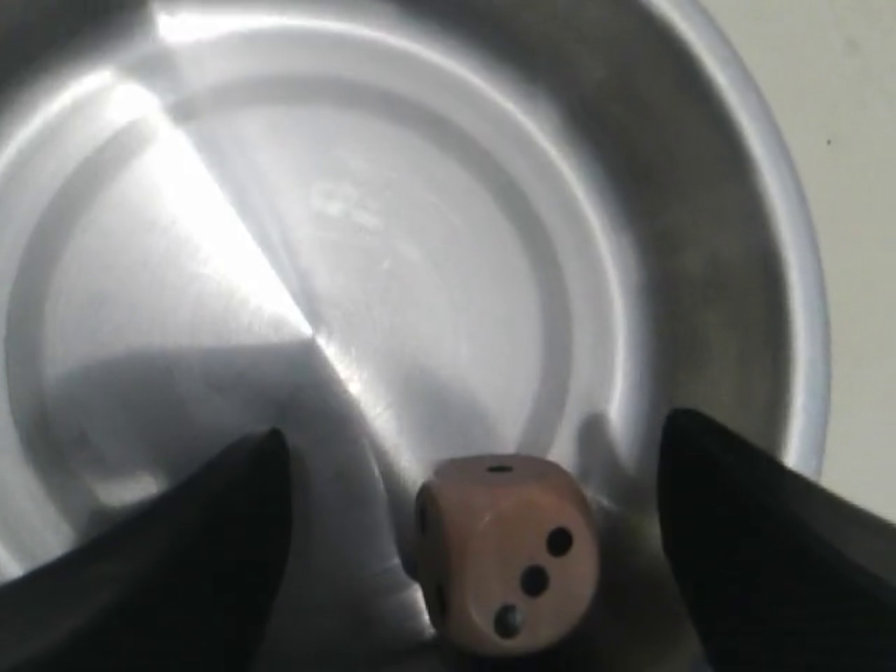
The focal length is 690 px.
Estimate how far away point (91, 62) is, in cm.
13.8
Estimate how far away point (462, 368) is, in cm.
15.3
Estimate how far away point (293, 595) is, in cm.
14.1
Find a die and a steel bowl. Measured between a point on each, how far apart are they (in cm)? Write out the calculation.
Die: at (508, 559), depth ≈ 12.0 cm
Steel bowl: at (412, 234), depth ≈ 15.5 cm
Gap across the image ≈ 6.3 cm
Depth gap = 15.5 - 12.0 = 3.5 cm
Total distance = √(gap across the image² + depth gap²) = √(6.3² + 3.5²) = 7.2 cm
